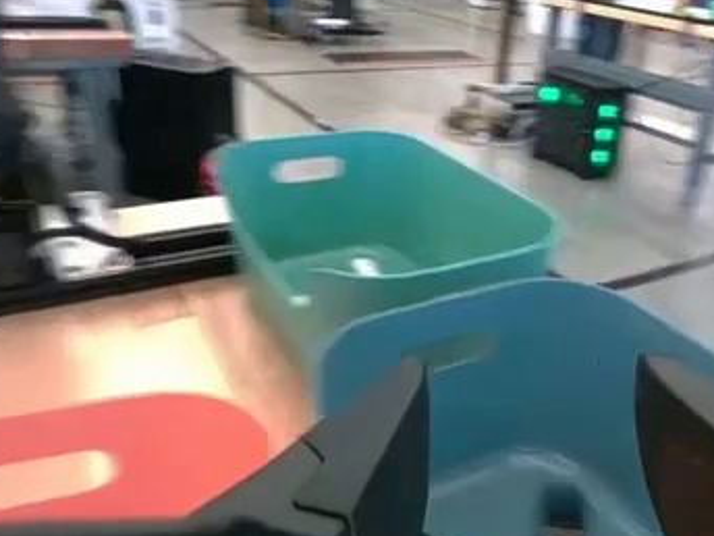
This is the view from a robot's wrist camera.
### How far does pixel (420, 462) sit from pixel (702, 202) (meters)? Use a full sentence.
Taking depth into account, pixel (702, 202) and pixel (420, 462) are 3.479 m apart.

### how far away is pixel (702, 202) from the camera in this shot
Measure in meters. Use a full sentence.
Pixel (702, 202) sits 3.110 m from the camera.

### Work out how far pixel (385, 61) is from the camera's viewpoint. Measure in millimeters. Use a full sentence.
In this image, the depth of pixel (385, 61) is roughly 4868 mm.

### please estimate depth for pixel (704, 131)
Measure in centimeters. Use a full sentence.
Pixel (704, 131) sits 293.7 cm from the camera.

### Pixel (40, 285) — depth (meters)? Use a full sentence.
In camera coordinates, pixel (40, 285) has a depth of 0.577 m.

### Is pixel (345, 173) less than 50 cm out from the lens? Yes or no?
no

